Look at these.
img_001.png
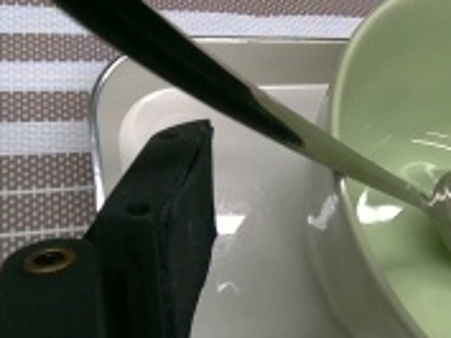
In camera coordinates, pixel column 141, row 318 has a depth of 8.1 centimeters.
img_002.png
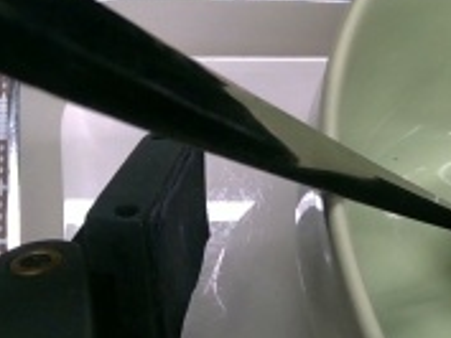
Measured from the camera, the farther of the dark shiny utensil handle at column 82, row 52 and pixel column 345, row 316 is pixel column 345, row 316.
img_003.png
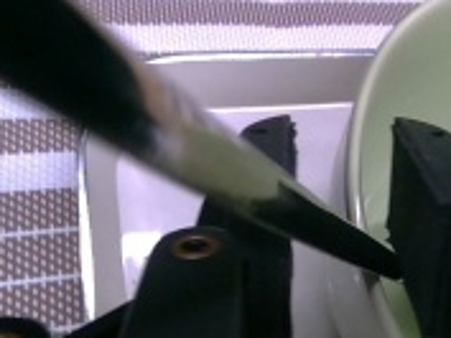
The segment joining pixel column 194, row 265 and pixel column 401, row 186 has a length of 4.0 centimeters.
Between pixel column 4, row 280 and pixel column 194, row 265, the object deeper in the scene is pixel column 4, row 280.
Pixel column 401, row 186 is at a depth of 9.2 centimeters.
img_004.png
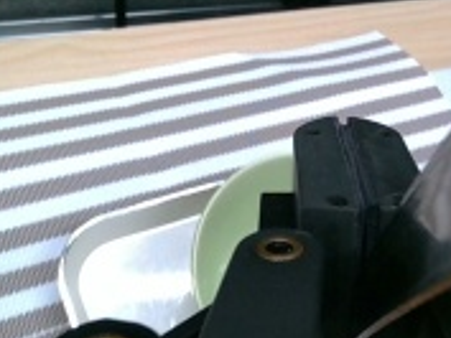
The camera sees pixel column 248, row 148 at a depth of 34.4 centimeters.
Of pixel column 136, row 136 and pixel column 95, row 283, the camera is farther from pixel column 136, row 136.
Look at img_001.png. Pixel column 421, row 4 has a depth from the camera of 14.3 centimeters.
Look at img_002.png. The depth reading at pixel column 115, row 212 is 7.4 centimeters.
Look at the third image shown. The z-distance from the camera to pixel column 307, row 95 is 17.2 centimeters.
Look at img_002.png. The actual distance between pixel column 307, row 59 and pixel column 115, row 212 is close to 9.8 centimeters.
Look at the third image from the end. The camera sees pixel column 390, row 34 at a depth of 10.3 centimeters.
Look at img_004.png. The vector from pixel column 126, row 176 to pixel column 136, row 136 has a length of 2.9 centimeters.
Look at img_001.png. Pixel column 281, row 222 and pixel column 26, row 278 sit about 11.0 centimeters from each other.
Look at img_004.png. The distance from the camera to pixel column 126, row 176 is 32.0 centimeters.
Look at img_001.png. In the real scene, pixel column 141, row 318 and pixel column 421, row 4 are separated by 11.1 centimeters, point to point.
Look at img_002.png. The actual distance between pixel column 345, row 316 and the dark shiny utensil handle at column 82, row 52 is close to 4.4 centimeters.
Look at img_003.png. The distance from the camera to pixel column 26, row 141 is 15.9 centimeters.
